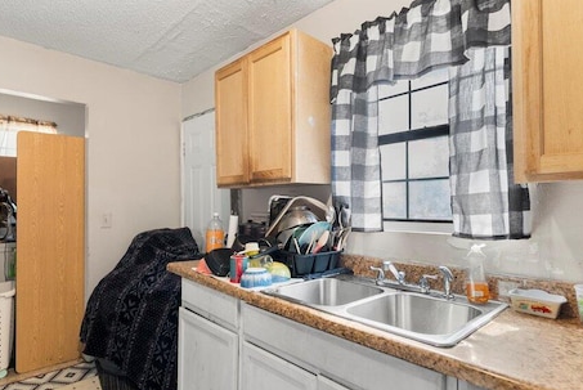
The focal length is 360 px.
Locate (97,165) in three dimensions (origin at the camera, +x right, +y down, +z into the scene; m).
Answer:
(-1.57, -0.24, 3.02)

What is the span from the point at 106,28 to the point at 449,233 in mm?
2474

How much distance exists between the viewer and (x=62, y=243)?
2.91 metres

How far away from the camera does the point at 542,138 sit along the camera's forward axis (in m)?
0.97

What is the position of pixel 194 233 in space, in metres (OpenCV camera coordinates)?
(-0.85, 0.35, 3.26)

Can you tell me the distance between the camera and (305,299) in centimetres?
163

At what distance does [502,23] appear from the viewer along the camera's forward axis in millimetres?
1280

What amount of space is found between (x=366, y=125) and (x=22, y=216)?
8.39 ft

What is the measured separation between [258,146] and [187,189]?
1.57 meters

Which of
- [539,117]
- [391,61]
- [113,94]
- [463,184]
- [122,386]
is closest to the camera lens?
[539,117]

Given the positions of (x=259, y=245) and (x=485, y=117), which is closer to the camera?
(x=485, y=117)

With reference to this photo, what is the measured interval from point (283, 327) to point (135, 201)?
7.72 ft

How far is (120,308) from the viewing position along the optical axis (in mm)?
2469

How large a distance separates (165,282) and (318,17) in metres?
1.95

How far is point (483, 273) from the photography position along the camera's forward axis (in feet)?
4.34

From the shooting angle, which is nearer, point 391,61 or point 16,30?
point 391,61

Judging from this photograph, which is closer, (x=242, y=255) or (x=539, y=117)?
(x=539, y=117)

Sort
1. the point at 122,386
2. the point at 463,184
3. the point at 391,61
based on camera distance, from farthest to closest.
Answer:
the point at 122,386
the point at 391,61
the point at 463,184

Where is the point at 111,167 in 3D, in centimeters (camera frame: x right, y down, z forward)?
(-149, -22, 309)

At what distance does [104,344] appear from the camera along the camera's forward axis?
8.37 ft

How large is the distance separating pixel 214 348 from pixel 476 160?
142cm

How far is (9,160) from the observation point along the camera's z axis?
411 centimetres

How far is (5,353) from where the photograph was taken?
2659 mm
